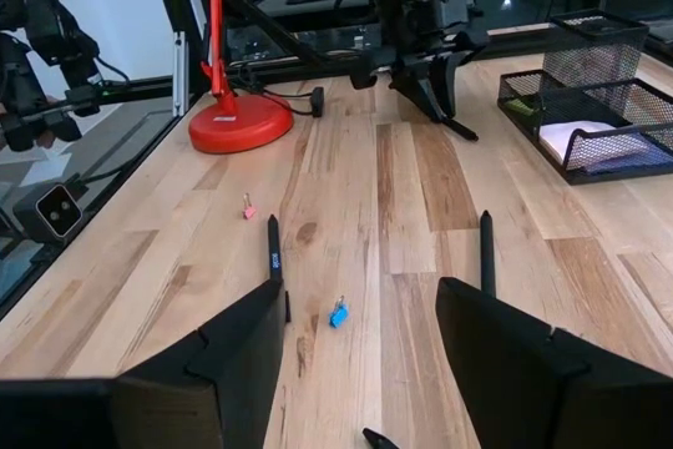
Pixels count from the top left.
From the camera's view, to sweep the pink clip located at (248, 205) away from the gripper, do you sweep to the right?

No.

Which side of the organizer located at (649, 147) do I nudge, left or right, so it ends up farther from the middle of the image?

Left.

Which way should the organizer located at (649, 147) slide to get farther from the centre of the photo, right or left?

Right.

